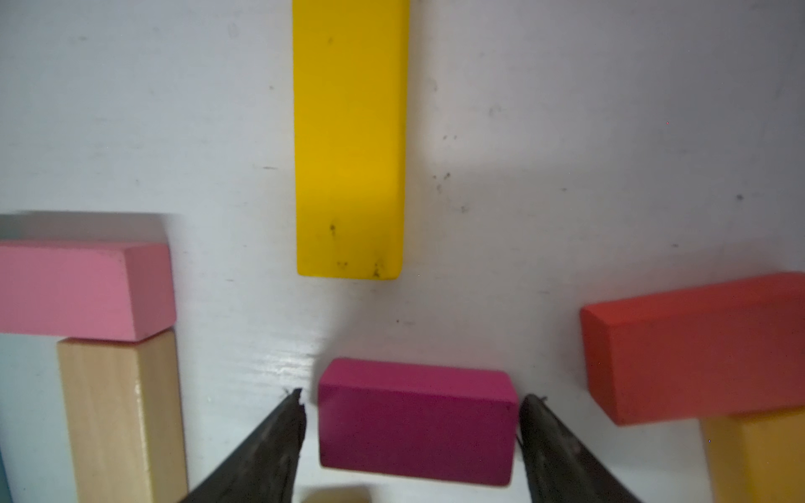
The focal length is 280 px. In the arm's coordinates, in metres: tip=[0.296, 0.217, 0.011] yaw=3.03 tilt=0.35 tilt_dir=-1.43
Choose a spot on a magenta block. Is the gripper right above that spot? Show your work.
Magenta block: at (426, 421)
Where the gripper would land: (417, 413)
Offset right in the picture ≈ 0.004 m
Offset up in the picture ≈ 0.004 m
Picture right, in the arm's axes = (cos(yaw), sin(yaw)) = (cos(3.03), sin(3.03)) = (-0.994, 0.111)
Picture up, in the arm's axes = (-sin(yaw), cos(yaw)) = (-0.111, -0.994)
Move = offset right × picture right + offset up × picture up = 0.004 × (-0.994, 0.111) + 0.004 × (-0.111, -0.994) = (-0.004, -0.004) m
Goal = tip + move = (0.296, 0.217) + (-0.004, -0.004) = (0.292, 0.213) m
Distance to move = √((-0.004)² + (-0.004)²) = 0.006 m
Lined up (within 0.02 m)? 0.006 < 0.02, so yes
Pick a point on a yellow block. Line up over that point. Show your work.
Yellow block: at (350, 35)
Where the gripper would land: (417, 413)
Offset right in the picture ≈ -0.018 m
Offset up in the picture ≈ 0.105 m
Picture right, in the arm's axes = (cos(yaw), sin(yaw)) = (cos(3.03), sin(3.03)) = (-0.994, 0.111)
Picture up, in the arm's axes = (-sin(yaw), cos(yaw)) = (-0.111, -0.994)
Move = offset right × picture right + offset up × picture up = -0.018 × (-0.994, 0.111) + 0.105 × (-0.111, -0.994) = (0.006, -0.106) m
Goal = tip + move = (0.296, 0.217) + (0.006, -0.106) = (0.302, 0.111) m
Distance to move = √(0.006² + (-0.106)²) = 0.106 m
Already lined up (within 0.02 m)? 0.106 ≥ 0.02, so no
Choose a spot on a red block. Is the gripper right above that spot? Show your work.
Red block: at (694, 351)
Where the gripper would land: (417, 413)
Offset right in the picture ≈ 0.074 m
Offset up in the picture ≈ 0.028 m
Picture right, in the arm's axes = (cos(yaw), sin(yaw)) = (cos(3.03), sin(3.03)) = (-0.994, 0.111)
Picture up, in the arm's axes = (-sin(yaw), cos(yaw)) = (-0.111, -0.994)
Move = offset right × picture right + offset up × picture up = 0.074 × (-0.994, 0.111) + 0.028 × (-0.111, -0.994) = (-0.077, -0.020) m
Goal = tip + move = (0.296, 0.217) + (-0.077, -0.020) = (0.219, 0.197) m
Distance to move = √((-0.077)² + (-0.020)²) = 0.080 m
Lined up (within 0.02 m)? 0.080 ≥ 0.02, so no
